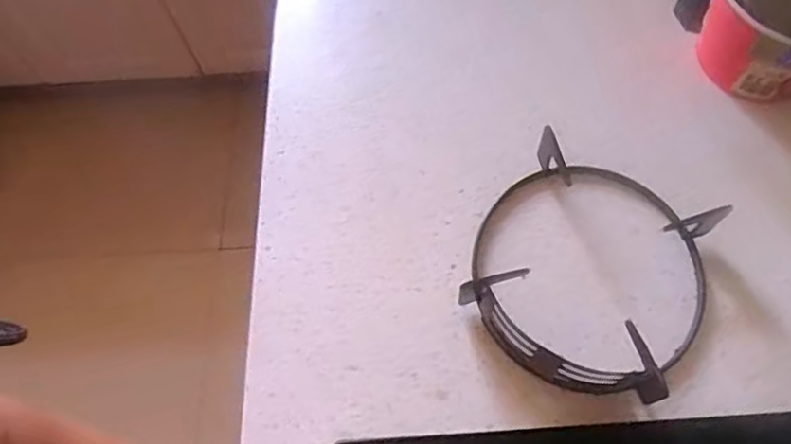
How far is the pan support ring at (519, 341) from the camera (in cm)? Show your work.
Edges: (479, 224), (700, 324)
Actual span ≈ 19.9 cm
Apparent span = √((700 − 479)² + (324 − 224)²) = 243 px
Focal length ≈ 620 px
Depth = focal length × actual span / apparent span = 620 × 19.9 / 243 = 50.8 cm
